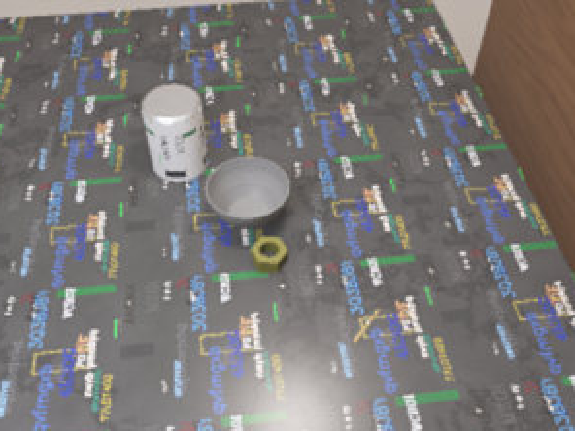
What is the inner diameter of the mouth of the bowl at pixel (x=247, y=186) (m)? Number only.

0.10

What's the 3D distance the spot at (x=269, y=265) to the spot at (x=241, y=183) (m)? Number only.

0.13

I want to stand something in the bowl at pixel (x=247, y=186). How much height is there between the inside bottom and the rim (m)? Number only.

0.05

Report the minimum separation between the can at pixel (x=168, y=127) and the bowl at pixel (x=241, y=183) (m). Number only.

0.04

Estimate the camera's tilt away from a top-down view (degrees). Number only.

41

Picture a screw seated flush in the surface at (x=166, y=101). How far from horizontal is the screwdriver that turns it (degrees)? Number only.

90

